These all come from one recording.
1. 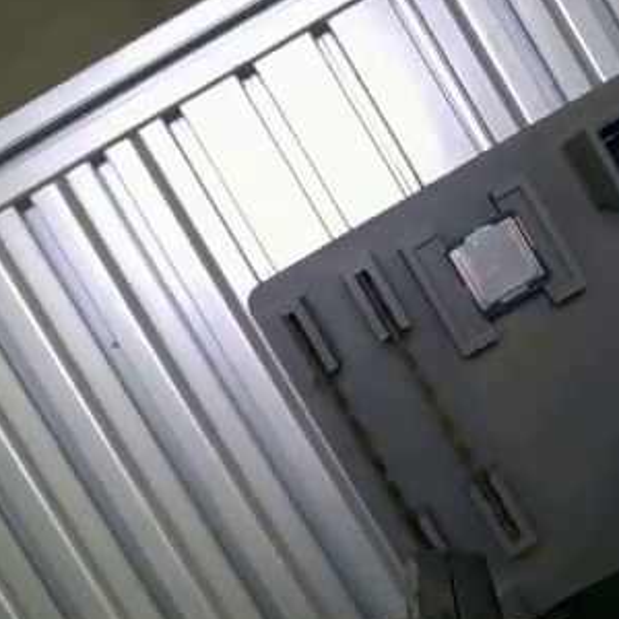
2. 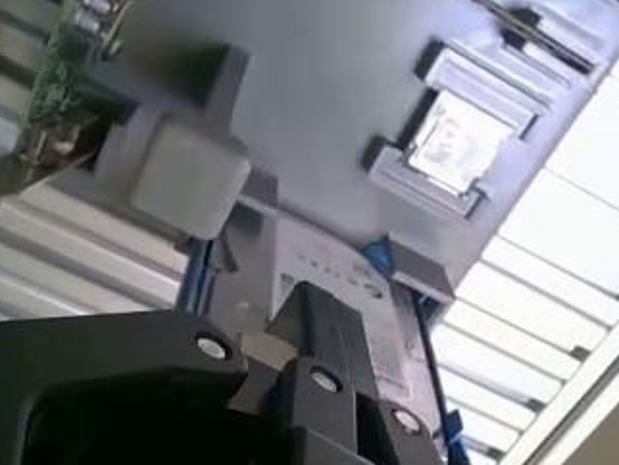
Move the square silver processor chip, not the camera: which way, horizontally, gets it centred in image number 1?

left

